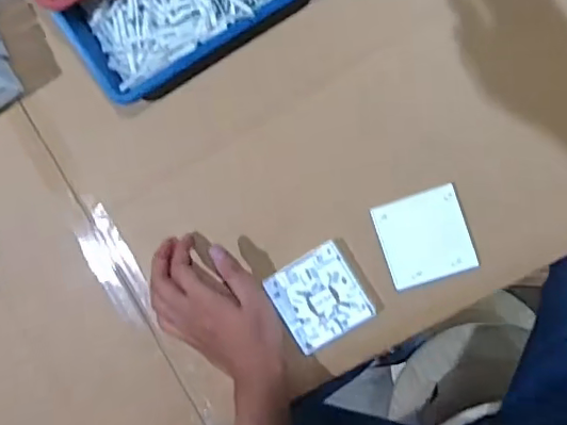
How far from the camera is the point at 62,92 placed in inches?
25.80

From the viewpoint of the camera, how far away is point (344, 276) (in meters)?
0.612

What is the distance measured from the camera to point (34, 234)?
2.233ft

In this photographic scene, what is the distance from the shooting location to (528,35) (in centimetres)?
55.4

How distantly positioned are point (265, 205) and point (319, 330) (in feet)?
0.467

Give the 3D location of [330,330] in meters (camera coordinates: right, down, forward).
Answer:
(0.050, 0.122, 0.619)

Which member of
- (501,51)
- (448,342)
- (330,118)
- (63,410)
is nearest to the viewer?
(501,51)

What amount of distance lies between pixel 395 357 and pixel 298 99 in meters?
0.631

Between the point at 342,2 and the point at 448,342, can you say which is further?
the point at 448,342

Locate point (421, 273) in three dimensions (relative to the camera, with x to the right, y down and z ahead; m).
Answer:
(0.140, 0.061, 0.595)

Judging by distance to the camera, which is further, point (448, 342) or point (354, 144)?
point (448, 342)

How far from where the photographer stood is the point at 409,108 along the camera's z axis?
59.9cm

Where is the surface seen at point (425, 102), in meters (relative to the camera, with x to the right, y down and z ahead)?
(0.145, -0.112, 0.594)

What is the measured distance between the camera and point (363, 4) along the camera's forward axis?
0.591m

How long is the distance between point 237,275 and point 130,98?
206mm

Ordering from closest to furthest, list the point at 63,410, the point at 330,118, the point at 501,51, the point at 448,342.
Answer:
the point at 501,51
the point at 330,118
the point at 63,410
the point at 448,342

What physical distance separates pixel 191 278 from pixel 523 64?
38.8 centimetres

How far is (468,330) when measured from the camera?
98.9cm

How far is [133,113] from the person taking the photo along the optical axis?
646 millimetres

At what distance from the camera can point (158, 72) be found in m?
0.606

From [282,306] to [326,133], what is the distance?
0.185 m

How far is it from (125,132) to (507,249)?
41.6 cm
